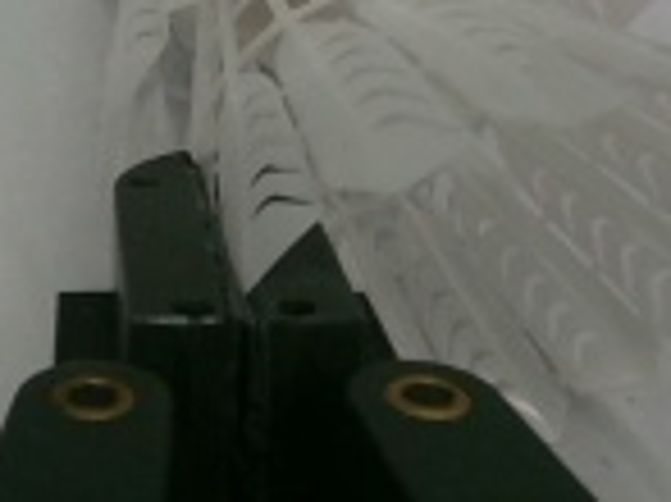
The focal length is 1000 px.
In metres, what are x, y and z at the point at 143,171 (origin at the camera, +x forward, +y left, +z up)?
(0.101, 0.020, 0.008)

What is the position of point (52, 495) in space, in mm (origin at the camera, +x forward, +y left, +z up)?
(60, 17, -15)

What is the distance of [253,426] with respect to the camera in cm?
7.9

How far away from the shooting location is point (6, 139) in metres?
0.129

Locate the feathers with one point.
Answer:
[426,157]

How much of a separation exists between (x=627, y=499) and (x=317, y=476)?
57mm

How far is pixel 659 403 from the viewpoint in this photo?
0.115m

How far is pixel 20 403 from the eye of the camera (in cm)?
6.8

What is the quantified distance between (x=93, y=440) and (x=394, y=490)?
0.019m

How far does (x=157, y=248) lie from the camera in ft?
0.282

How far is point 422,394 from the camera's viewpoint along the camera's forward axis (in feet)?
0.247

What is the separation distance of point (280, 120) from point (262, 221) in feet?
0.042

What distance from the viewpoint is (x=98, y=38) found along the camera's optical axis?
0.465 ft

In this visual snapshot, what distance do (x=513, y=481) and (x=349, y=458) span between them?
0.039 ft

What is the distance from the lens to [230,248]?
3.52 inches
